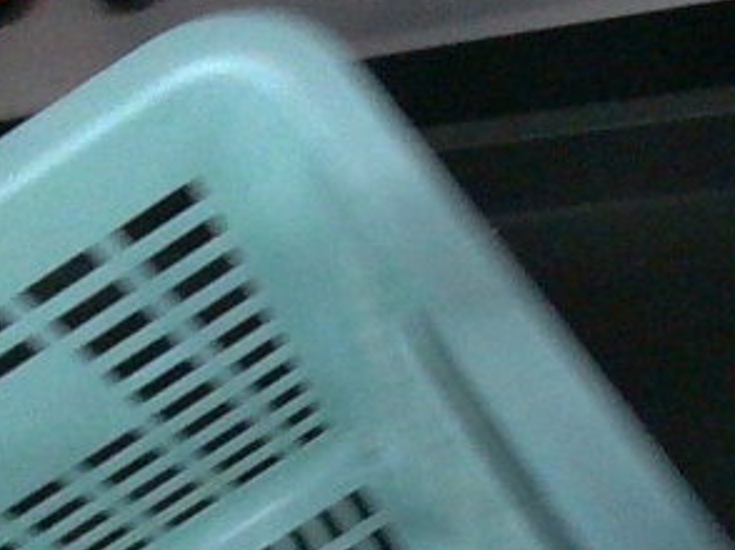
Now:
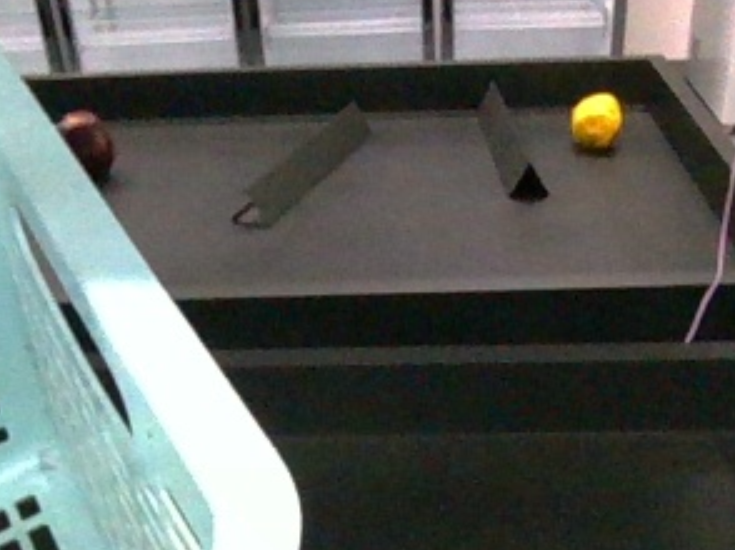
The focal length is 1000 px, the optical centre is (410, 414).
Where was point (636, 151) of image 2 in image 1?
out of view
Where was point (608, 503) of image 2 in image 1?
out of view
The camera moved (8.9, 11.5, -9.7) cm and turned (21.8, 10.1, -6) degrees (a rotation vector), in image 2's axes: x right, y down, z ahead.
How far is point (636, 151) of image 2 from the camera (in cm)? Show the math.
Same point in image 1: out of view, so can't triangulate
Depth by eye ≈ 129.6 cm
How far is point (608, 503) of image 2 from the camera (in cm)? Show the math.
Same point in image 1: out of view, so can't triangulate
Depth by eye ≈ 73.8 cm
